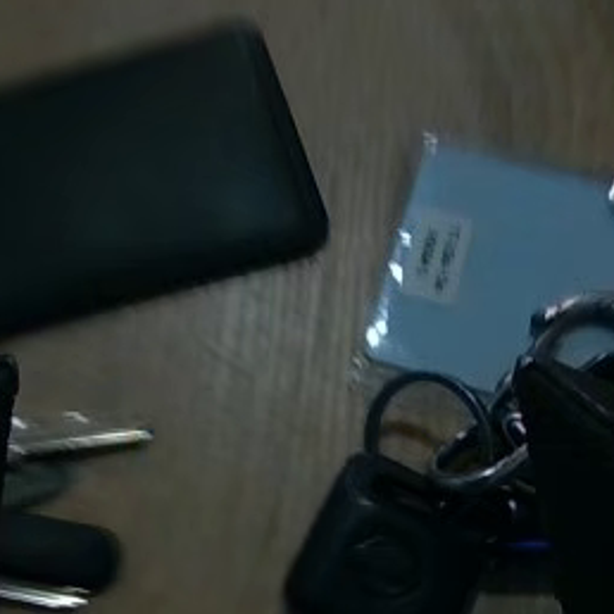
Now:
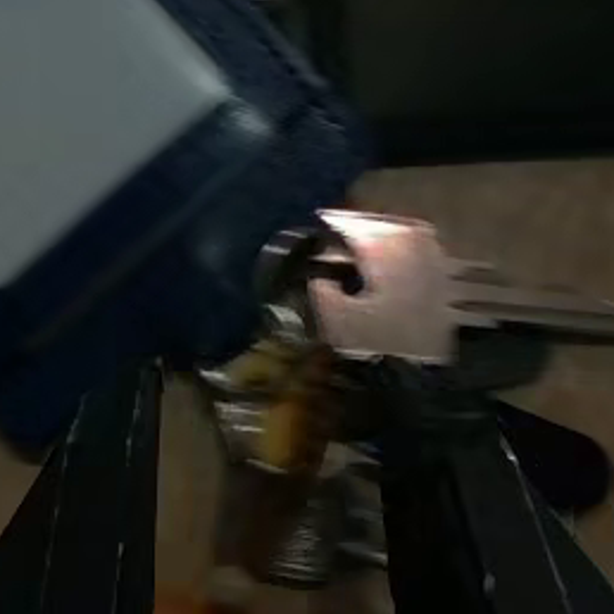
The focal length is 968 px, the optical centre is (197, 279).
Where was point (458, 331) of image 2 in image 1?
out of view
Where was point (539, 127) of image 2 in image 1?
[47, 304]
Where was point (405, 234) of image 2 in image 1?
out of view
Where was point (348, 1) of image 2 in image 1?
out of view
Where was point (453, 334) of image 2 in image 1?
out of view
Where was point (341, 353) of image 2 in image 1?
out of view
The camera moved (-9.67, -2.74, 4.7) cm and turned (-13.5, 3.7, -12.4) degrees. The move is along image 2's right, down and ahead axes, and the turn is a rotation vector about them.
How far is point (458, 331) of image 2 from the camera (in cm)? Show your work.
Same point in image 1: out of view, so can't triangulate
Depth by eye ≈ 15.0 cm
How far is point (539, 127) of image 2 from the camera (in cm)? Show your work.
Same point in image 1: (47, 304)
Lens distortion: small
Without the rotation = (47, 304) rotated by (13.5, -3.7, 12.4) degrees = (1, 32)
Parallax in x = 1 - 539 = -538 px
Pixels from centre = 1 - 197 = -196 px
Depth = (focal length · move right - pixels from centre · move ahead) / parallax = (968 · (-9.67) - (-196) · 4.7) / (-538) = (-9360.56 - (-921.2)) / (-538) = -8439.36 / (-538) = 15.7 cm
